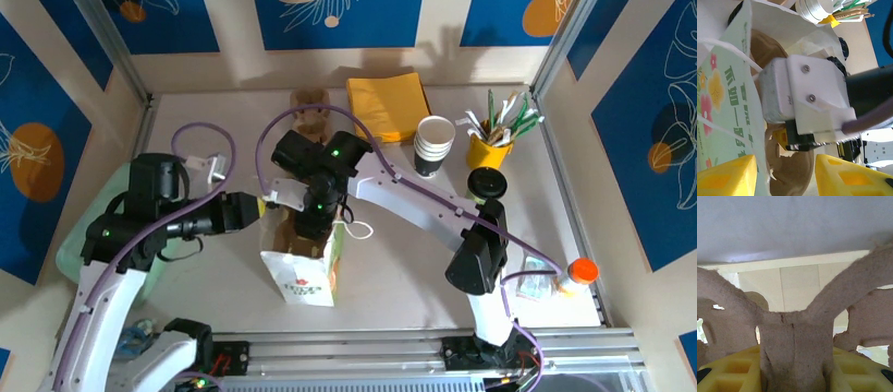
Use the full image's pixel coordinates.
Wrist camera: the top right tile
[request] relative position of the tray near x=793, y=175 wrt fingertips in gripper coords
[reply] 12 mm to the right, 116 mm down, 90 mm forward.
